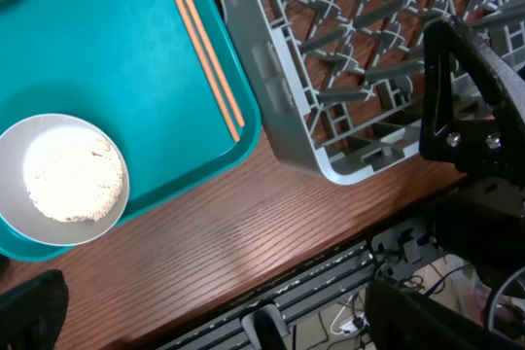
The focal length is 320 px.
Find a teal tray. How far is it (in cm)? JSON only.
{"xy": [19, 58], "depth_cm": 29.4}
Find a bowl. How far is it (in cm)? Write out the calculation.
Pixel: (52, 232)
Edge pixels: (57, 114), (57, 245)
Size in pixels = 245 - 114 = 131 px
Real size: about 12.0 cm
Depth = focal length * real size / size in pixels = 320 * 12.0 / 131 = 29.3 cm
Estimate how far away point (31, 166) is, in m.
0.306
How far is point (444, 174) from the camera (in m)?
0.385
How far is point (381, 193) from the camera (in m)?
0.377
